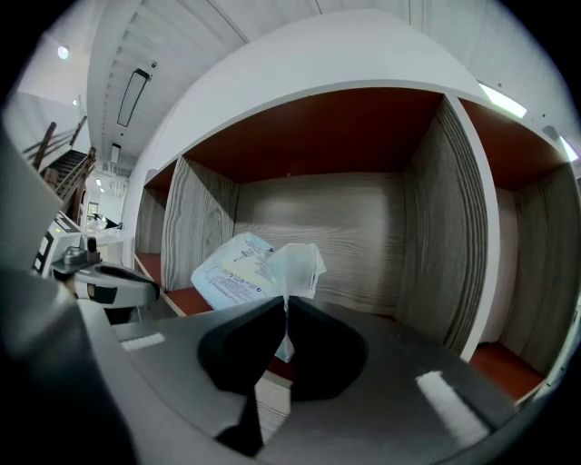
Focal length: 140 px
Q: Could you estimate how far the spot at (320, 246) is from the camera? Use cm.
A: 19.6 cm.
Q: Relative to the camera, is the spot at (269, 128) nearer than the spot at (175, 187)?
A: Yes.
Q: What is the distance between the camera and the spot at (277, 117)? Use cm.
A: 10.3 cm.
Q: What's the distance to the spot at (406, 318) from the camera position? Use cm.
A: 10.9 cm.
